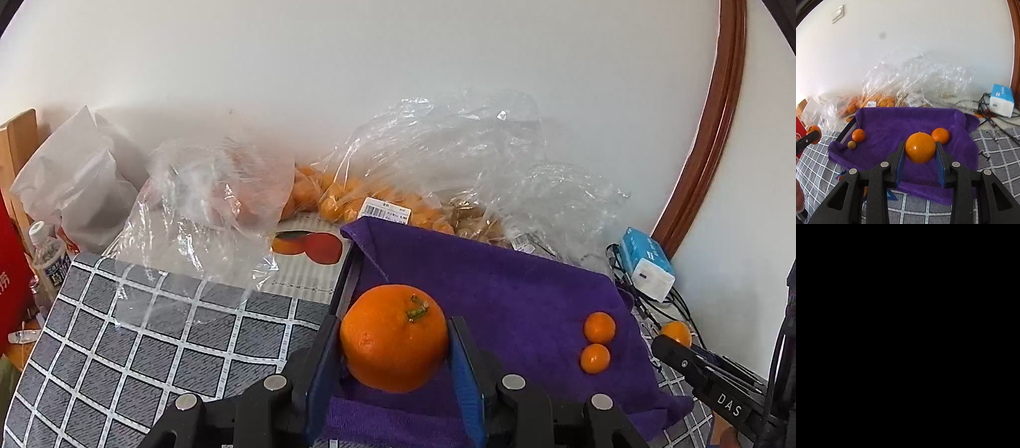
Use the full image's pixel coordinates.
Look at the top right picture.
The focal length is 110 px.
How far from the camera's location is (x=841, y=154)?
24.3 cm

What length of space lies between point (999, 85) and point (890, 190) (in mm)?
492

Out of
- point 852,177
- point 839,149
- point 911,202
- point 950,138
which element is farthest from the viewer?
point 839,149

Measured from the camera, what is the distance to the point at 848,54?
0.399 metres

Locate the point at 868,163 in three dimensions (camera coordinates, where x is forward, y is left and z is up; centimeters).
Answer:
(21.6, 9.4, -11.7)

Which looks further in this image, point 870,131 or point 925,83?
point 925,83

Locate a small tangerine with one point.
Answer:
[941, 135]

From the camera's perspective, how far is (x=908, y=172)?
0.603 feet

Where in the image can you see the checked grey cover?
[1013, 146]

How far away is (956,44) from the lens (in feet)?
0.998

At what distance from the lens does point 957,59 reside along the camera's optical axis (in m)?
0.336

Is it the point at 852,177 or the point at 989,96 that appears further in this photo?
the point at 989,96

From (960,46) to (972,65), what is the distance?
0.288 ft

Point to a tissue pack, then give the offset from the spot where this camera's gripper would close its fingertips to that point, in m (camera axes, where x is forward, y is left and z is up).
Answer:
(1002, 102), offset (0.102, -0.268, 0.079)

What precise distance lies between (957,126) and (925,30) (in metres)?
0.348

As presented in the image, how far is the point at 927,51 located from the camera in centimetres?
34.6

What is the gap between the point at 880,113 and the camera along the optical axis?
0.338 m

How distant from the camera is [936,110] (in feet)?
0.914

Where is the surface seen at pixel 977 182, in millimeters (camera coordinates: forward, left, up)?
(52, -49, -52)

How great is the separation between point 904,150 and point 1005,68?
51.8 centimetres
